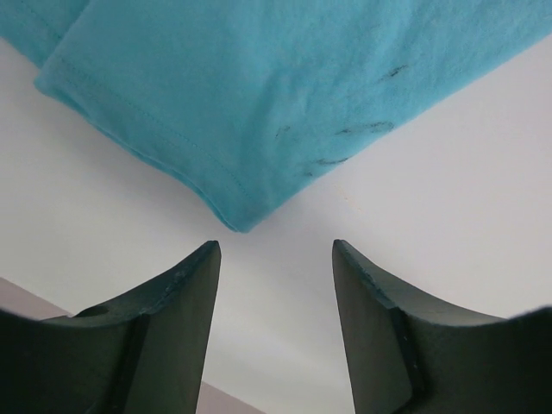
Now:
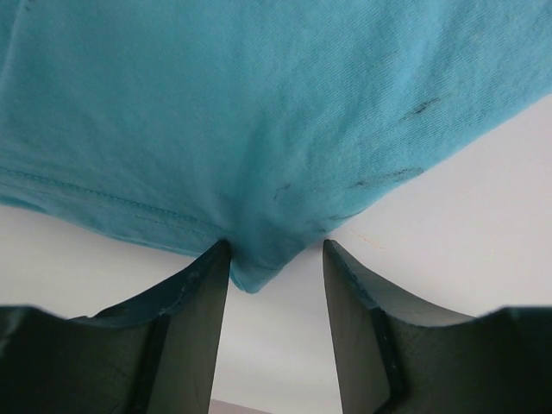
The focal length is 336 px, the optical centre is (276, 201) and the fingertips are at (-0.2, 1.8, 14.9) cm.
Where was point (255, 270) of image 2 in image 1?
[250, 206]
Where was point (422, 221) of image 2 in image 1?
[392, 183]
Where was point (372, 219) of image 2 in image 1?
[352, 177]
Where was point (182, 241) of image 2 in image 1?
[189, 169]
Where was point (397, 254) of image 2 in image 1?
[371, 217]
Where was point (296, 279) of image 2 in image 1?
[284, 228]
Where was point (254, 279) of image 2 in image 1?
[248, 216]
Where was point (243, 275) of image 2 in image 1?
[238, 212]
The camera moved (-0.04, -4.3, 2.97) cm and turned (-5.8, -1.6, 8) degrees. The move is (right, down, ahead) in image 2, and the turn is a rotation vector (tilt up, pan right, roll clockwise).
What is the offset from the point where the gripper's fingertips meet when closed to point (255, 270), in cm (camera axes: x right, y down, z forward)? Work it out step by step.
Same point in image 1: (250, 206)
Lens distortion: small
Without the rotation = (250, 206) rotated by (5.8, 1.6, -8) degrees = (258, 175)
Parallax in y = 175 - 270 = -95 px
Pixels from centre = 175 - 201 = -26 px
Depth = (focal length * move down - pixels from centre * move ahead) / parallax = (336 * (-4.3) - (-26) * 2.97) / (-95) = (-1444.8 - (-77.22)) / (-95) = -1367.58 / (-95) = 14.4 cm
Right of the camera = (x - centre x) * depth / focal length = (255 - 276) * 14.4 / 336 = -0.9 cm
Down from the camera = (y - centre y) * depth / focal length = (270 - 201) * 14.4 / 336 = 3.0 cm
Offset = (right, down, depth) - fingertips = (-0.9, 3.0, 14.4) - (-0.2, 1.8, 14.9) = (-0.7, 1.2, -0.5) cm
Would the fingertips close on that exact spot? yes
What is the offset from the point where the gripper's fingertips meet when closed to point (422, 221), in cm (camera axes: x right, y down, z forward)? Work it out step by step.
Same point in image 1: (392, 183)
Lens distortion: small
Without the rotation = (392, 183) rotated by (5.8, 1.6, -8) degrees = (398, 131)
Parallax in y = 131 - 221 = -90 px
Pixels from centre = 131 - 201 = -70 px
Depth = (focal length * move down - pixels from centre * move ahead) / parallax = (336 * (-4.3) - (-70) * 2.97) / (-90) = (-1444.8 - (-207.9)) / (-90) = -1236.9 / (-90) = 13.7 cm
Right of the camera = (x - centre x) * depth / focal length = (422 - 276) * 13.7 / 336 = 6.0 cm
Down from the camera = (y - centre y) * depth / focal length = (221 - 201) * 13.7 / 336 = 0.8 cm
Offset = (right, down, depth) - fingertips = (6.0, 0.8, 13.7) - (-0.2, 1.8, 14.9) = (6.2, -1.0, -1.2) cm
Would the fingertips close on that exact spot? no
